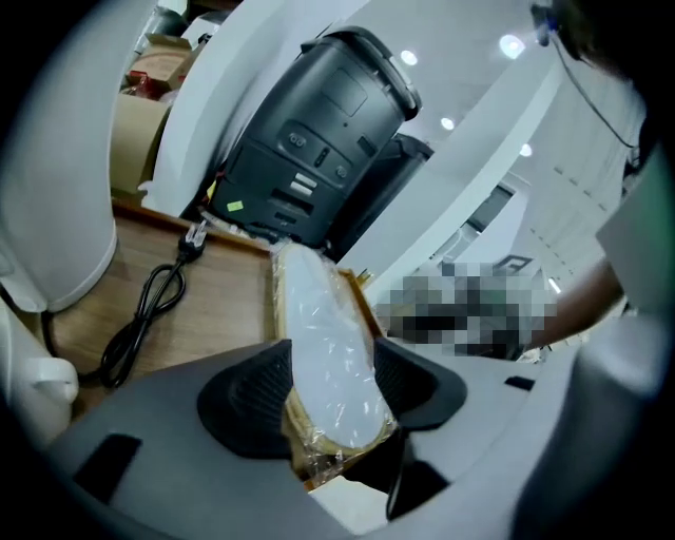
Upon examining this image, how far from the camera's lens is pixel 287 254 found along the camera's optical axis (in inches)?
8.99

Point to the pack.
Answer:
[327, 348]

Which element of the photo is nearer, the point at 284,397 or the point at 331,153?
the point at 284,397

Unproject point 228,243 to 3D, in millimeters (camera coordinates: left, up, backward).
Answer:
(151, 32, -199)

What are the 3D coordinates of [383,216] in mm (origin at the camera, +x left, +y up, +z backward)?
(-225, 234, -717)

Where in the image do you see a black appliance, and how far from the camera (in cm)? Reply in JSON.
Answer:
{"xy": [316, 137], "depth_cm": 48.9}

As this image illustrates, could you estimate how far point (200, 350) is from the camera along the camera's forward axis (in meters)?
0.11

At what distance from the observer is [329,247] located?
1092 mm

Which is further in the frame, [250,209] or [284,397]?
[250,209]

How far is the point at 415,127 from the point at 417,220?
592.1cm

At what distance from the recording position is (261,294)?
0.19 metres

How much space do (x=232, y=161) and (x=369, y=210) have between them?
2.528ft

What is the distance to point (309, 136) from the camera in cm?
47.9

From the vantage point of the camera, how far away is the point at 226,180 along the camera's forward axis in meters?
0.51

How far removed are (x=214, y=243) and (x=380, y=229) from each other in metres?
0.66

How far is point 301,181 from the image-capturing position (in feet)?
1.94

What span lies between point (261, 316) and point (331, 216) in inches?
27.82

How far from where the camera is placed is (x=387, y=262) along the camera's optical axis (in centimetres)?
64.6
